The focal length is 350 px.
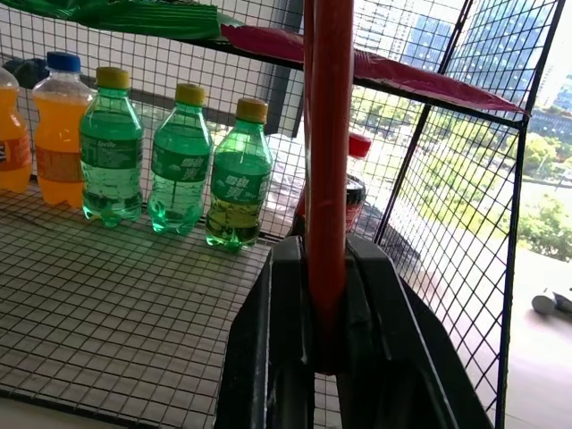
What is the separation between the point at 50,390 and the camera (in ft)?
0.691

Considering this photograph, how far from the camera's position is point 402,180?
386mm

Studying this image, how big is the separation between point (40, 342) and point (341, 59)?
27.2 centimetres

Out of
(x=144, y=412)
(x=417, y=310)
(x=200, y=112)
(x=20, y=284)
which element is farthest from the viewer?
(x=200, y=112)

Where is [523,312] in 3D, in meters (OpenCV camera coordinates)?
(0.300, 0.121, 0.433)

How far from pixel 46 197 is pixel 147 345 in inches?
9.10

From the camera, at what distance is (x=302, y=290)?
0.067 meters

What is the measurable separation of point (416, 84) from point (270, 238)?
290mm

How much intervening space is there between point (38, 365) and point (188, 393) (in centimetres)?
9.6

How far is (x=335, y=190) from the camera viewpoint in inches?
2.50

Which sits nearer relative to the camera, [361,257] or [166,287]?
[361,257]

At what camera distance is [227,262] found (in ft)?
1.236

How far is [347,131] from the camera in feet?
0.208

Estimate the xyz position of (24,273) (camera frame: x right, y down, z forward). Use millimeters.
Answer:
(-212, 50, 292)

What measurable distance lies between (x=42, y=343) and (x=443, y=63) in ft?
1.356

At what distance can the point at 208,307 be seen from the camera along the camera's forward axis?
12.07 inches

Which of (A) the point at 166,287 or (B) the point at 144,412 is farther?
(A) the point at 166,287

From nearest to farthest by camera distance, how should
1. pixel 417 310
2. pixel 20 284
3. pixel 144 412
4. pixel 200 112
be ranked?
pixel 417 310 → pixel 144 412 → pixel 20 284 → pixel 200 112

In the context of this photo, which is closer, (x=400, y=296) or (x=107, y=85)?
(x=400, y=296)

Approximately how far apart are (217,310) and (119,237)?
0.142 m

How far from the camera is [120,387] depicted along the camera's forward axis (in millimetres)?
222

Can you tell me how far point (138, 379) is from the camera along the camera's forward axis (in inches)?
9.05

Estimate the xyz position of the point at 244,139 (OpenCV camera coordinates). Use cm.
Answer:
(-3.4, -7.2, 34.2)
